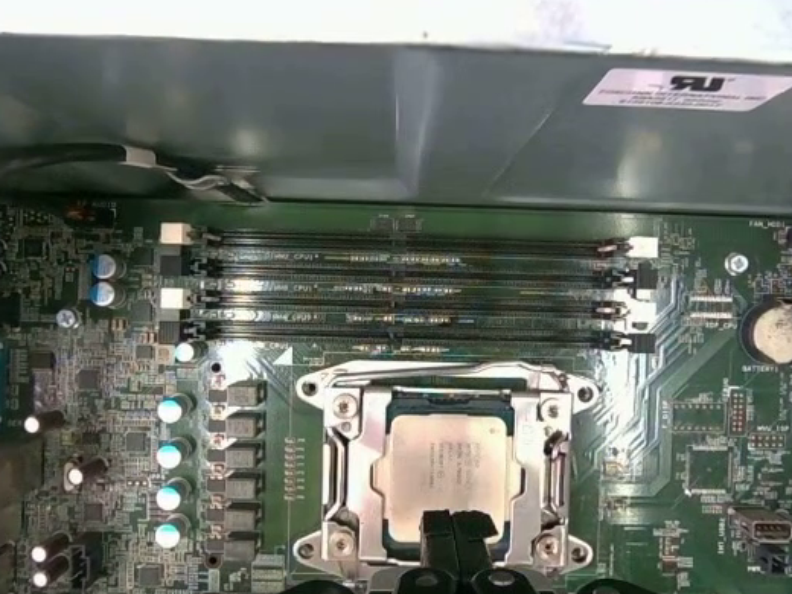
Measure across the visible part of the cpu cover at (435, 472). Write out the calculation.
Actual span: about 8.2 cm
Endpoints: (323, 472), (568, 472)
Apparent span = 568 - 323 = 245 px
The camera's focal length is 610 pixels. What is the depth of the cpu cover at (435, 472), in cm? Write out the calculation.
Depth = focal length * actual span / apparent span = 610 * 8.2 / 245 = 20.4 cm
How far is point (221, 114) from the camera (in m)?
0.12
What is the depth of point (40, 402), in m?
0.20
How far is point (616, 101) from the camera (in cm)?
10.3
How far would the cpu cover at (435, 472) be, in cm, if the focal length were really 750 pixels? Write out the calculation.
Depth = focal length * actual span / apparent span = 750 * 8.2 / 245 = 25.1 cm
